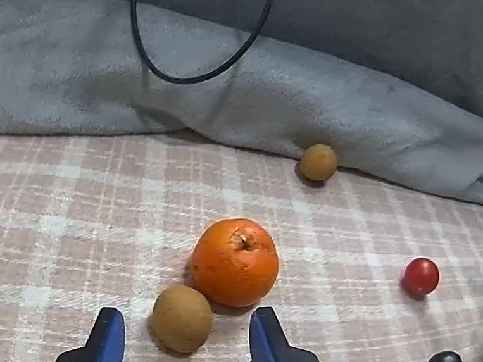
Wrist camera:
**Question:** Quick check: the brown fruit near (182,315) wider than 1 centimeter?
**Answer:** yes

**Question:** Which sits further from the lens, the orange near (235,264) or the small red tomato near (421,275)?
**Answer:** the small red tomato

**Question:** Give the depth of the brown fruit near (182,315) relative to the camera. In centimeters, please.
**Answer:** 15.2 centimeters

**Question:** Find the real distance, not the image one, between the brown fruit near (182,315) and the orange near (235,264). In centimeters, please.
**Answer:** 3.2 centimeters

